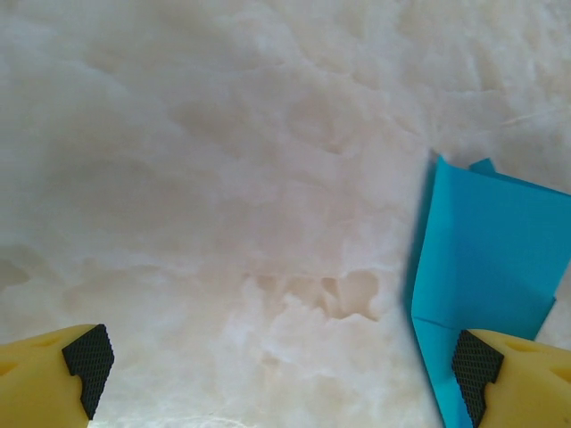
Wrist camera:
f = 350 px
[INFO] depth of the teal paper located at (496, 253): 223 millimeters
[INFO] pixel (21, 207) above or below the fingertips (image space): Above
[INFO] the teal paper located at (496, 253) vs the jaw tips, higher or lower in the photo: Higher
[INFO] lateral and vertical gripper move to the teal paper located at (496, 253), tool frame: Right: 137 millimeters, then down: 47 millimeters
